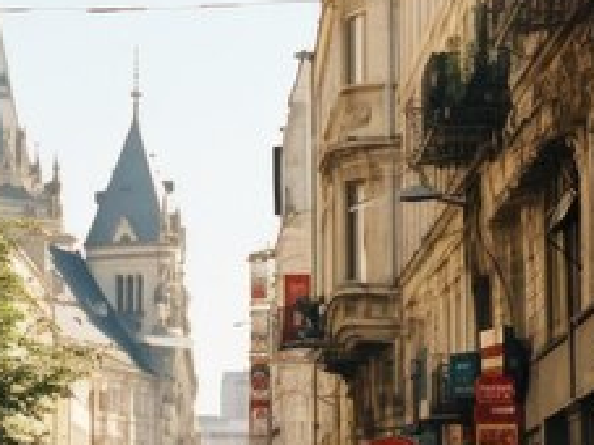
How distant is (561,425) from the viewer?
41062 millimetres

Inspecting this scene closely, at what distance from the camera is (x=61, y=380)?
6002 cm

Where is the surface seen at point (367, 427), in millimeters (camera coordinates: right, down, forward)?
(1778, 5169, 69505)

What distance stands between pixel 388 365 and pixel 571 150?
1179 inches

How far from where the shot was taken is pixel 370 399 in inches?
2747

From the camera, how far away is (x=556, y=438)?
4149 cm

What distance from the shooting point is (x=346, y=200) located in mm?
68021

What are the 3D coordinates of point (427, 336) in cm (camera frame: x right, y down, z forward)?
(280, 244, 5919)

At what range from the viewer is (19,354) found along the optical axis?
60636 mm

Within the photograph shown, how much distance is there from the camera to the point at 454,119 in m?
44.7

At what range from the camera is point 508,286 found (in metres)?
45.5

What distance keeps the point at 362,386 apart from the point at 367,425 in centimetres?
220

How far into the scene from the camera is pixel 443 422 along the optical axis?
50.7 m

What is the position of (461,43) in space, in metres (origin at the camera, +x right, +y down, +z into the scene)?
(2.84, -3.09, 47.83)
